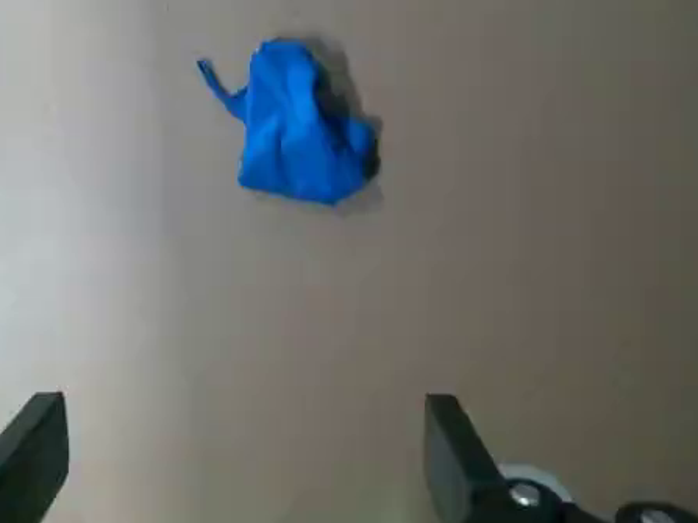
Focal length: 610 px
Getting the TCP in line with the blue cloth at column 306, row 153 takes 2.8 centimetres to the right and 4.0 centimetres up.
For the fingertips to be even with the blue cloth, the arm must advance 40.2 centimetres.
